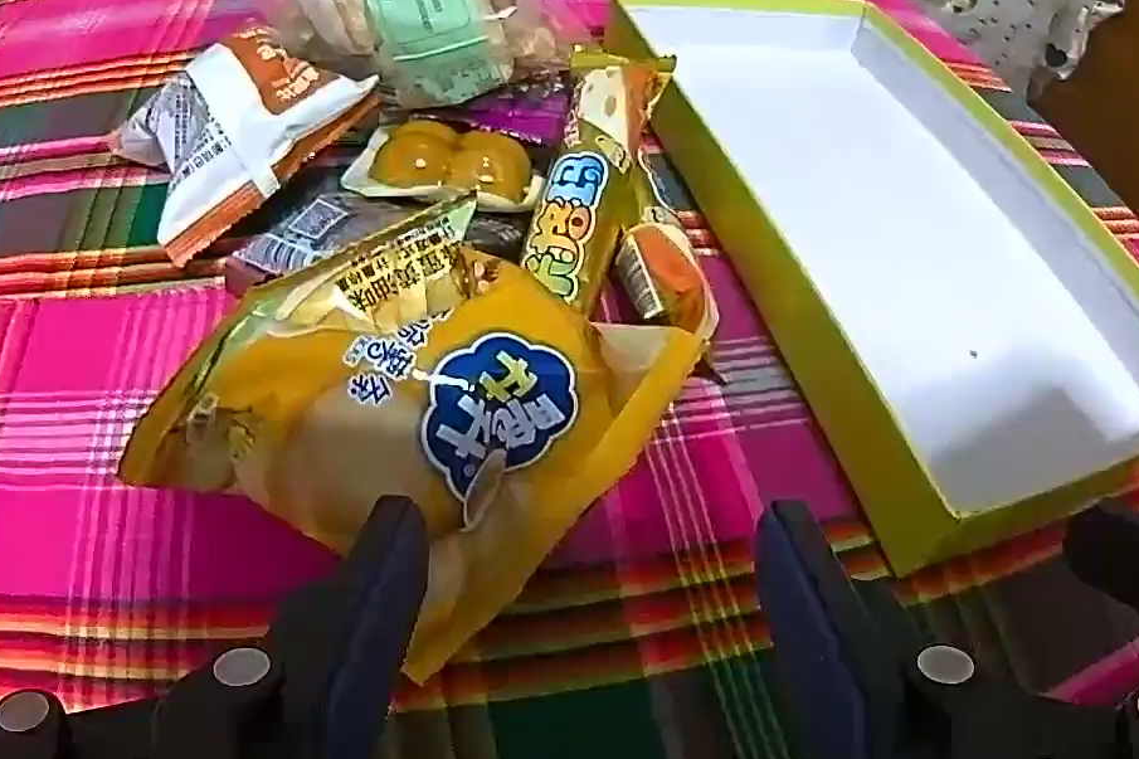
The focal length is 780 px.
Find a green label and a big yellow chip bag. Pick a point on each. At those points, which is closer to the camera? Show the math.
Green label: at (426, 4), depth ≈ 22.1 cm
Big yellow chip bag: at (388, 419), depth ≈ 14.5 cm
Compare the depths: 14.5 < 22.1
Closer to the camera: big yellow chip bag
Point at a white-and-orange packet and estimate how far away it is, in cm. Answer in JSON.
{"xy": [238, 130], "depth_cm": 21.1}
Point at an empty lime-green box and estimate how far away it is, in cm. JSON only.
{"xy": [915, 228], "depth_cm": 28.6}
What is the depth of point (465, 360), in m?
0.151
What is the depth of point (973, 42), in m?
0.891
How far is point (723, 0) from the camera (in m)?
0.352
